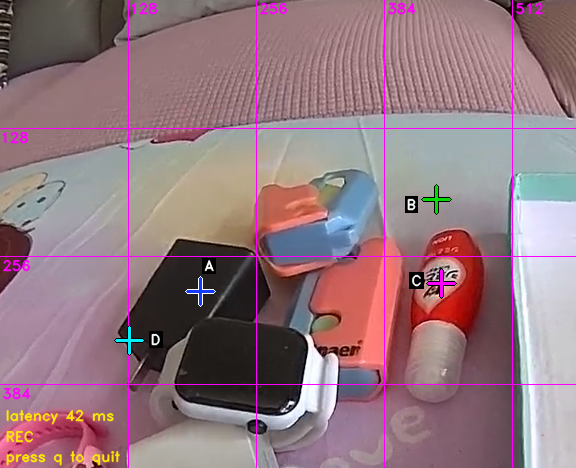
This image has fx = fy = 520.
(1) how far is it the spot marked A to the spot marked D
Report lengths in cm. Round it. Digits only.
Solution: 3
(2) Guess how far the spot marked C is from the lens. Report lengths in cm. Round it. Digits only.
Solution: 18
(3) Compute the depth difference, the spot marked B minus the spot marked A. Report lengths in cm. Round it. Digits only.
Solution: 5
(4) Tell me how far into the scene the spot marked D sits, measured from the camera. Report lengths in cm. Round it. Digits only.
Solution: 19
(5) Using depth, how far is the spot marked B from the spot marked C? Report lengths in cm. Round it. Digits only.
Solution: 8
